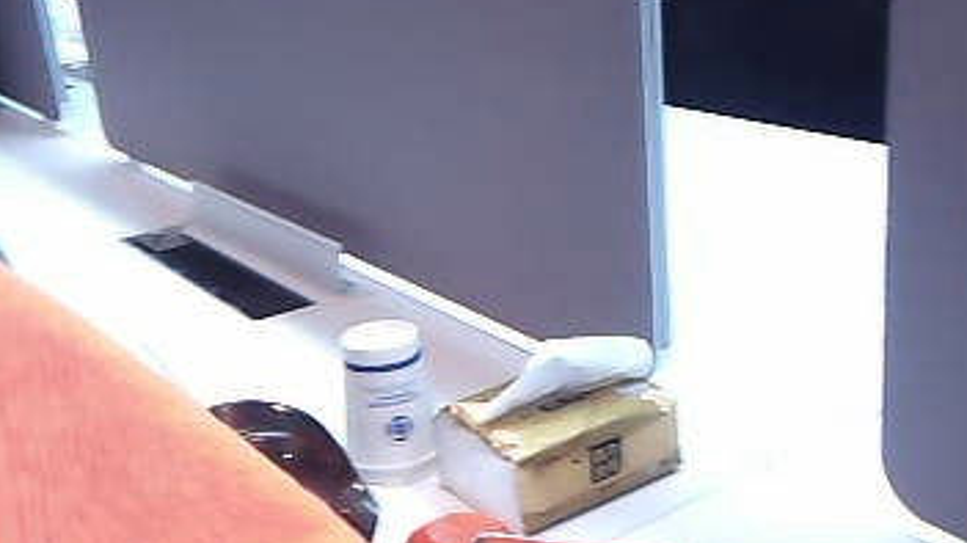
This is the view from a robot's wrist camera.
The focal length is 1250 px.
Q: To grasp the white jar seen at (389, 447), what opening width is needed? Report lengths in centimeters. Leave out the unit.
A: 5.4
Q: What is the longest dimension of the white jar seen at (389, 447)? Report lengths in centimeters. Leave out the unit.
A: 11.0
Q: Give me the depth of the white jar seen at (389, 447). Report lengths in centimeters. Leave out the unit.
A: 85.4
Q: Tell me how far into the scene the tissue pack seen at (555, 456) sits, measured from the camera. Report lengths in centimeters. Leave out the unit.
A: 77.7
